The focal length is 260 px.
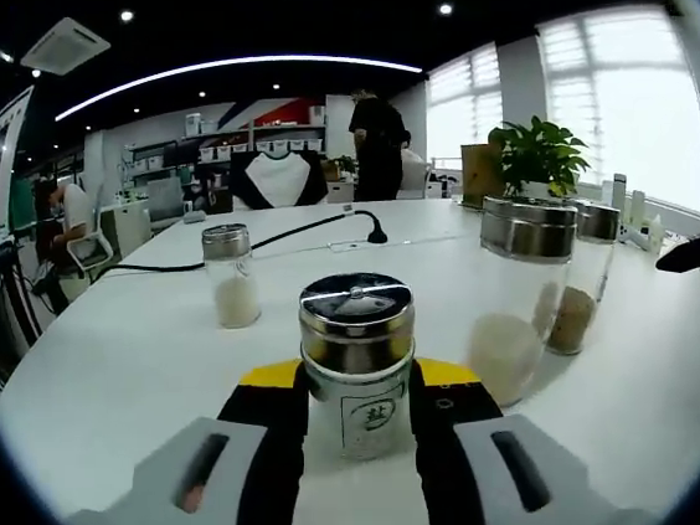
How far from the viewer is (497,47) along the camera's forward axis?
74.28 inches

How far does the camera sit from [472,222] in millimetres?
647

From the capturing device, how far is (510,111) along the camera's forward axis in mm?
2081

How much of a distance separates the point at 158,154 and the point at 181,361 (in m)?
5.649

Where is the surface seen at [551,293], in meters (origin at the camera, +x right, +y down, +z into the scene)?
(0.095, 0.016, 0.095)

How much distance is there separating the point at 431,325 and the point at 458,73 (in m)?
3.995

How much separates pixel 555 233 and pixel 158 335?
30.5cm

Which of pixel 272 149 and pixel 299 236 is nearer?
pixel 299 236

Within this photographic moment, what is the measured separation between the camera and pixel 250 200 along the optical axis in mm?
1043

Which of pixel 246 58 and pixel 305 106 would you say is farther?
pixel 305 106

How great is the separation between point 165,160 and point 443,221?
12.606 feet

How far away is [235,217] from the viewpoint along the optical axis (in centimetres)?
80.4

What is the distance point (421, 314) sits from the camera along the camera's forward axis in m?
0.240

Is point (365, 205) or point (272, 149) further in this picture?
point (272, 149)

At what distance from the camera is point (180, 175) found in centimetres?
293.0

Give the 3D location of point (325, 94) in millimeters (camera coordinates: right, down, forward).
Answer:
(-520, -3324, 4412)

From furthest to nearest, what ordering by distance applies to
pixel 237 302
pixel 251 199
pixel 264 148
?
pixel 264 148 → pixel 251 199 → pixel 237 302

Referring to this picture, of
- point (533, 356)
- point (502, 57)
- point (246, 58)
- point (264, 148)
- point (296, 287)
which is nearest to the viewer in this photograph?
point (533, 356)

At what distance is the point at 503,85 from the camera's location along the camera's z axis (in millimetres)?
2048

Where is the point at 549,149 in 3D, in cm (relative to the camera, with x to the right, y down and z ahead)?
(61.9, -34.3, 57.7)

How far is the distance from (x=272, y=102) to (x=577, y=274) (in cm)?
547.7

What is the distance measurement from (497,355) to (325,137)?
16.636 feet

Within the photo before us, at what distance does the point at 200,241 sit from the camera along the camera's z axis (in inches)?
20.35
